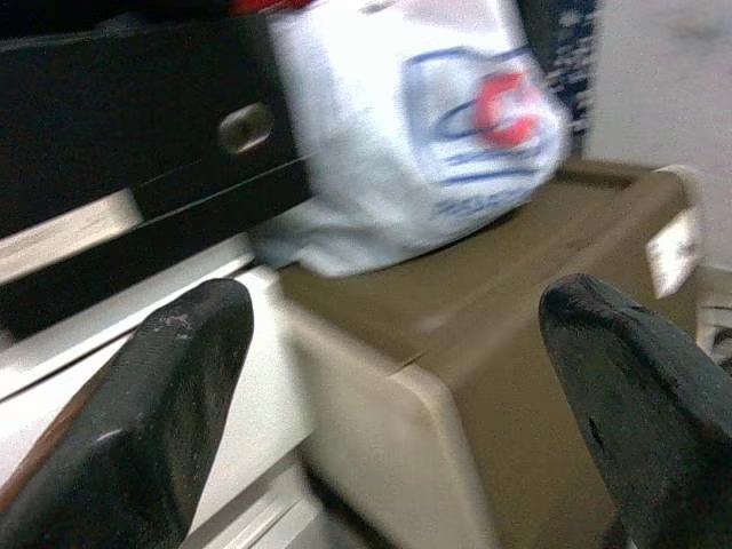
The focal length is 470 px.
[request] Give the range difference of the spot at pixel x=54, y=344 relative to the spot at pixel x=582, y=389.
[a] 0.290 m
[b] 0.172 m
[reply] b
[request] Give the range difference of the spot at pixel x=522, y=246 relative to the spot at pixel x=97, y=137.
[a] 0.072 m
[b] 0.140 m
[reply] b
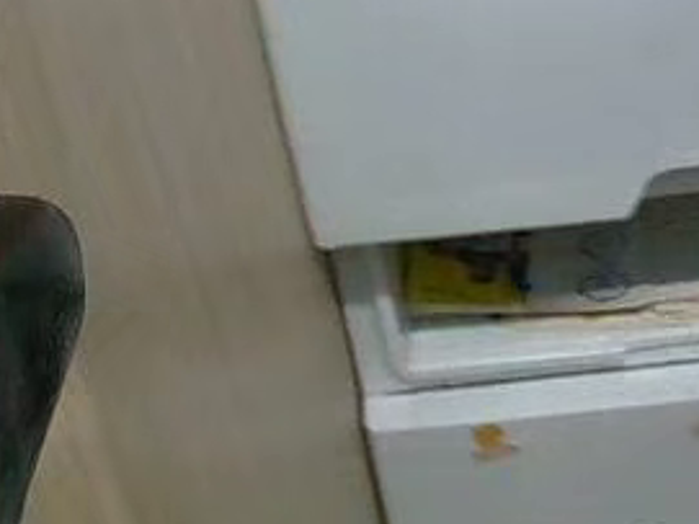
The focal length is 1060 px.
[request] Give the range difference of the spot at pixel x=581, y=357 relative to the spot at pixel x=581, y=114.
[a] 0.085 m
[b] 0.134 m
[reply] b
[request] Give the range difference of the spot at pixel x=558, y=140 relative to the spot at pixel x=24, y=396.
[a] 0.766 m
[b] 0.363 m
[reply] b
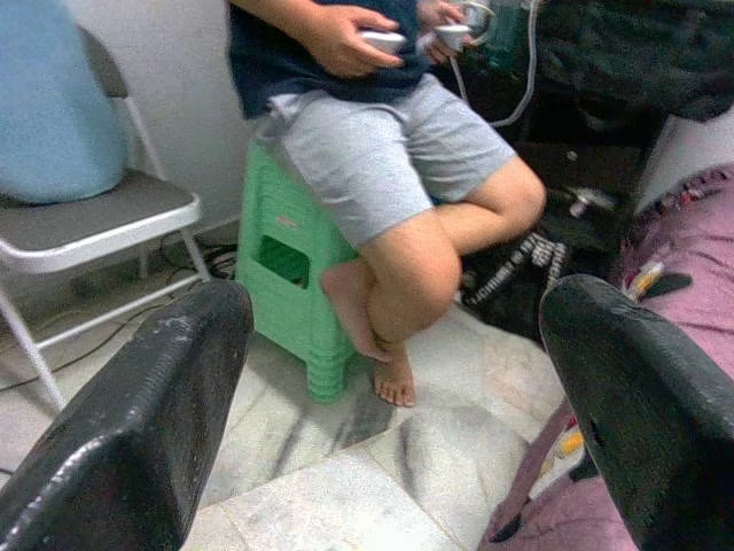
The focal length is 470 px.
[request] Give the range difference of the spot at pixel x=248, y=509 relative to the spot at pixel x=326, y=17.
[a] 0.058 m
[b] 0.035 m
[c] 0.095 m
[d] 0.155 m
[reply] d
